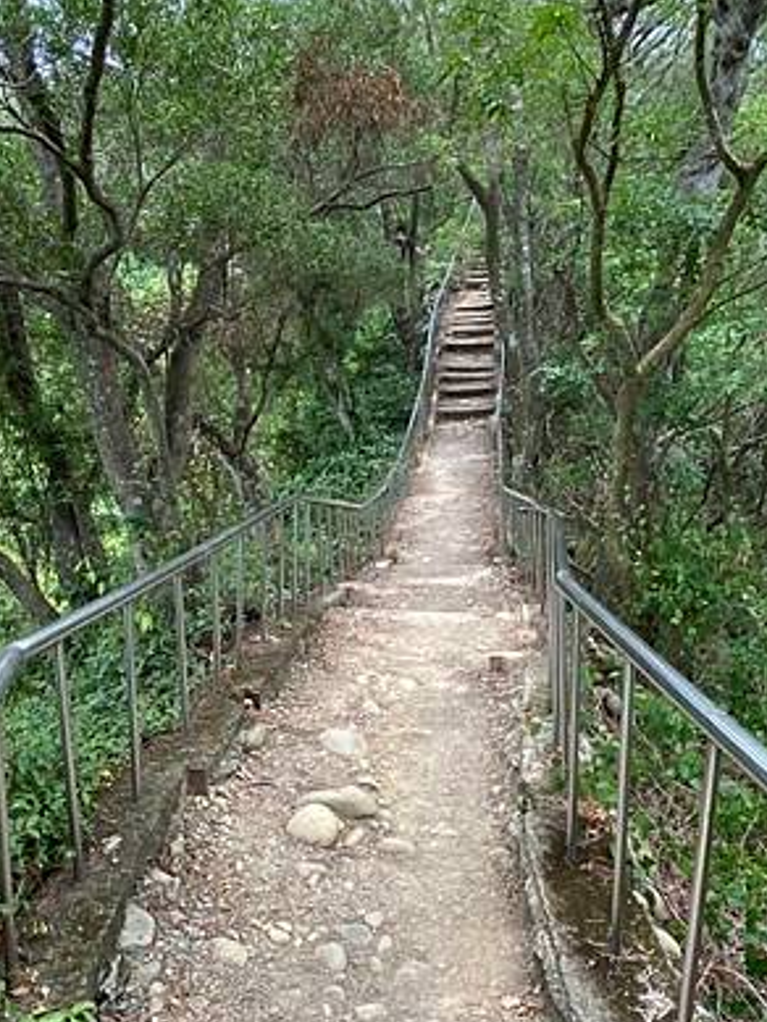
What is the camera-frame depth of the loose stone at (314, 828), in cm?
284.2
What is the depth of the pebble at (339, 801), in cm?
298.4
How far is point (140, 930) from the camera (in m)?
2.238
